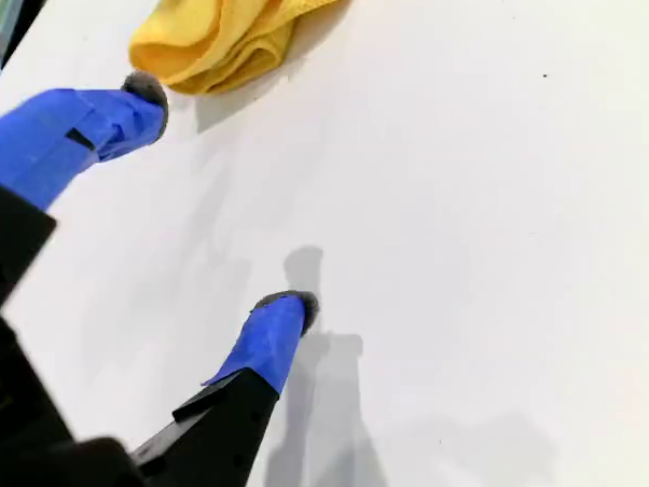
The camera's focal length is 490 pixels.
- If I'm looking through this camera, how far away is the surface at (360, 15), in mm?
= 223
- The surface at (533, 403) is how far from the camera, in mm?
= 113
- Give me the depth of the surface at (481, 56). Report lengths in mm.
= 167
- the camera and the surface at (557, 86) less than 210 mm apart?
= yes
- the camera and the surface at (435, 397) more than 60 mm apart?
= yes
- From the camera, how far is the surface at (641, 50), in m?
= 0.129
